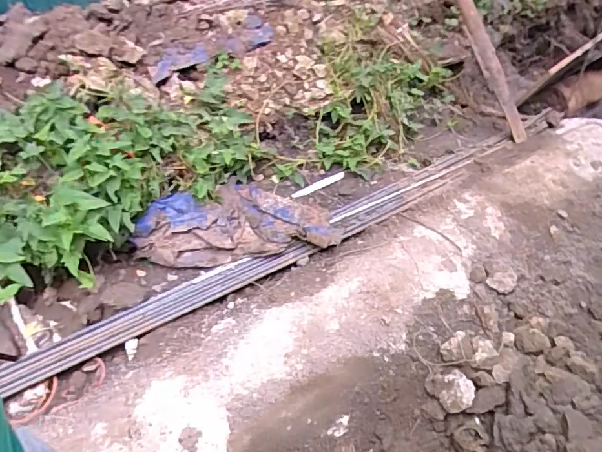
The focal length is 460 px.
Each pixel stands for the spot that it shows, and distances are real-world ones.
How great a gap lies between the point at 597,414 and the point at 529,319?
0.298 m

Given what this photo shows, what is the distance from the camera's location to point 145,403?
118.2 cm

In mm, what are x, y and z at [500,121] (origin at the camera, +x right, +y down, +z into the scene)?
(910, -479, 2113)

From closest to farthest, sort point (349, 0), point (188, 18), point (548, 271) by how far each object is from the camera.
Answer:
1. point (548, 271)
2. point (188, 18)
3. point (349, 0)

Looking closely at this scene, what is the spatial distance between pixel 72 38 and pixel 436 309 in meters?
1.539

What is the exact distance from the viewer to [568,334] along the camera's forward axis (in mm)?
1253

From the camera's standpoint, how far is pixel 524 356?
126.3 centimetres

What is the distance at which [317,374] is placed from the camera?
1.234m

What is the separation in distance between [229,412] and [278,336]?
240mm

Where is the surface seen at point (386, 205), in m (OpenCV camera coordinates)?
(0.314, -0.077, 1.697)

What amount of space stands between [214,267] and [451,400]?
815 millimetres

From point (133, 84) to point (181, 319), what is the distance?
0.818m

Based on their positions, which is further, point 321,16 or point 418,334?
point 321,16

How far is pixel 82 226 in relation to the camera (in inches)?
50.08

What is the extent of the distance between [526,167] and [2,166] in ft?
5.911

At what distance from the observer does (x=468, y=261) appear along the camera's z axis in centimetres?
146.1

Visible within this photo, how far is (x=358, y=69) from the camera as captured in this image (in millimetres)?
1875

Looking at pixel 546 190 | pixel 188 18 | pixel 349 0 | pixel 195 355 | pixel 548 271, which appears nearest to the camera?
pixel 195 355

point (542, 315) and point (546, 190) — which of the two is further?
point (546, 190)

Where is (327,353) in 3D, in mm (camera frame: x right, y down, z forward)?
(73, 349, 1268)

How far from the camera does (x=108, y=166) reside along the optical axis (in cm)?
133.8

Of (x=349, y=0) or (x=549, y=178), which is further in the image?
(x=349, y=0)

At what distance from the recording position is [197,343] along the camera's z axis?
1326mm
